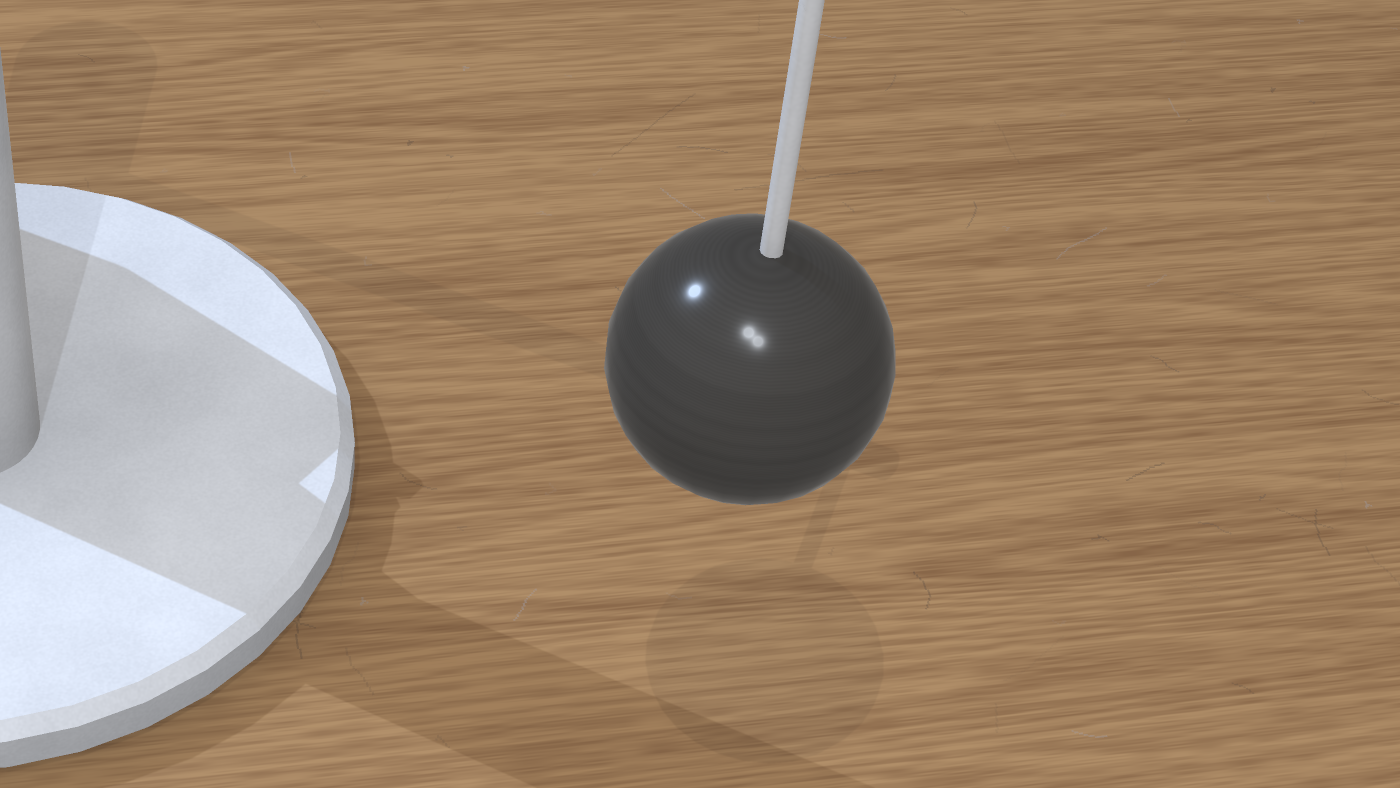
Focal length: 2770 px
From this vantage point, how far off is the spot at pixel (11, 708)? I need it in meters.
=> 0.525
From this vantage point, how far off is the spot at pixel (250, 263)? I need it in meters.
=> 0.614
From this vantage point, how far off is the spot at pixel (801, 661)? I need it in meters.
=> 0.570
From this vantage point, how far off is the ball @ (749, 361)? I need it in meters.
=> 0.387
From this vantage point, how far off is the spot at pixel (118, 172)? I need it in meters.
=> 0.650
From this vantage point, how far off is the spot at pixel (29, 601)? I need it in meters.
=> 0.543
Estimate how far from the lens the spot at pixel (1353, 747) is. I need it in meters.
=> 0.568
